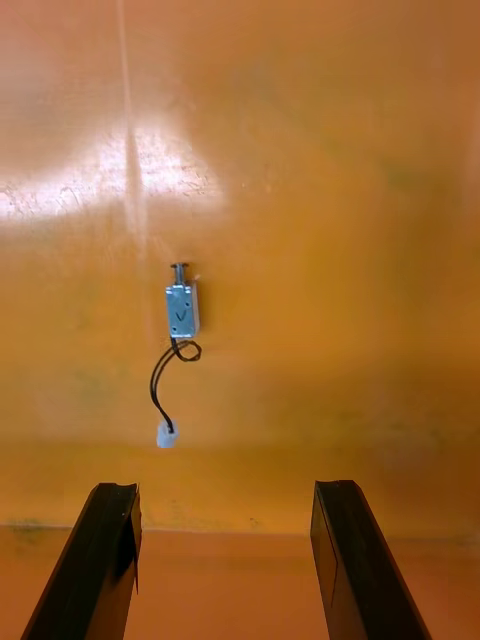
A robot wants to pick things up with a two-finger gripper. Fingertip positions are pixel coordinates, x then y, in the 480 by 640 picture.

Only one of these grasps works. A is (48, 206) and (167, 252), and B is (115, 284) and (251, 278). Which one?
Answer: B

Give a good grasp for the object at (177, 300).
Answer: [[144, 297], [227, 296]]

